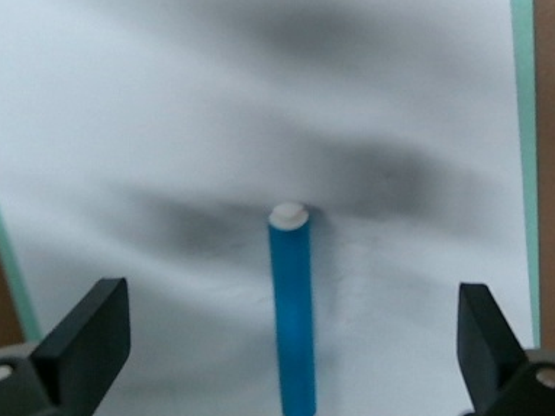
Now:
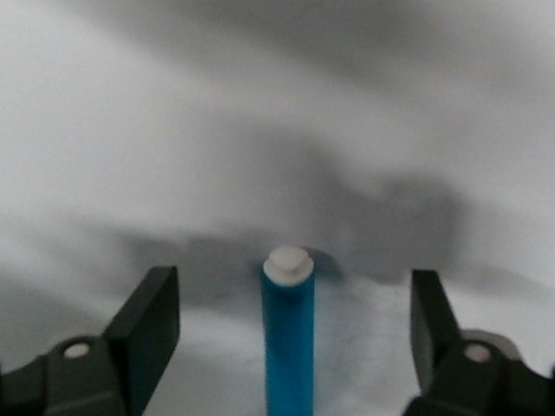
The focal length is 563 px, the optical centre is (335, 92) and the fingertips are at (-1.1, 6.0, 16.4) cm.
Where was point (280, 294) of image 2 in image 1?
[283, 239]
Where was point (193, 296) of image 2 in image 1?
[212, 247]
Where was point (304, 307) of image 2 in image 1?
[302, 251]
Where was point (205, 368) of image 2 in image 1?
[224, 307]
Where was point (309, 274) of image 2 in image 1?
[305, 222]
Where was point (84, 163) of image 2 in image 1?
[125, 141]
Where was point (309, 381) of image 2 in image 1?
[309, 312]
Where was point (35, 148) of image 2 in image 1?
[87, 131]
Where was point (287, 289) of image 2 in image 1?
[288, 233]
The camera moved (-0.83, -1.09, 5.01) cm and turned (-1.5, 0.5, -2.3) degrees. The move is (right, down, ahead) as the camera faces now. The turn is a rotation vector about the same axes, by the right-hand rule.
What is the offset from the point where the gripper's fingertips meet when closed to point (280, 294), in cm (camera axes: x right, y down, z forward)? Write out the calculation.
Match in image 1: (283, 239)
Lens distortion: small
With the camera's turn undone = (283, 239) rotated by (1.5, -0.5, 2.3) degrees = (273, 221)
Shift in y = 221 - 294 = -73 px
Pixels from centre = 221 - 92 = 129 px
Depth = (focal length * move down - pixels from centre * move ahead) / shift = (563 * (-1.09) - 129 * 5.01) / (-73) = (-613.67 - 646.29) / (-73) = -1259.96 / (-73) = 17.3 cm
Right of the camera = (x - centre x) * depth / focal length = (280 - 335) * 17.3 / 563 = -1.7 cm
Down from the camera = (y - centre y) * depth / focal length = (294 - 92) * 17.3 / 563 = 6.2 cm
Offset = (right, down, depth) - fingertips = (-1.7, 6.2, 17.3) - (-1.1, 6.0, 16.4) = (-0.6, 0.2, 0.9) cm
Between the fingers? maybe
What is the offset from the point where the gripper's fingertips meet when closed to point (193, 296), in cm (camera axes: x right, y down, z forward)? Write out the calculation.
Match in image 1: (212, 247)
Lens distortion: small
With the camera's turn undone = (212, 247) rotated by (1.5, -0.5, 2.3) degrees = (202, 226)
Shift in y = 226 - 296 = -70 px
Pixels from centre = 226 - 92 = 134 px
Depth = (focal length * move down - pixels from centre * move ahead) / shift = (563 * (-1.09) - 134 * 5.01) / (-70) = (-613.67 - 671.34) / (-70) = -1285.01 / (-70) = 18.4 cm
Right of the camera = (x - centre x) * depth / focal length = (193 - 335) * 18.4 / 563 = -4.6 cm
Down from the camera = (y - centre y) * depth / focal length = (296 - 92) * 18.4 / 563 = 6.7 cm
Offset = (right, down, depth) - fingertips = (-4.6, 6.7, 18.4) - (-1.1, 6.0, 16.4) = (-3.5, 0.7, 2.0) cm
Between the fingers? no
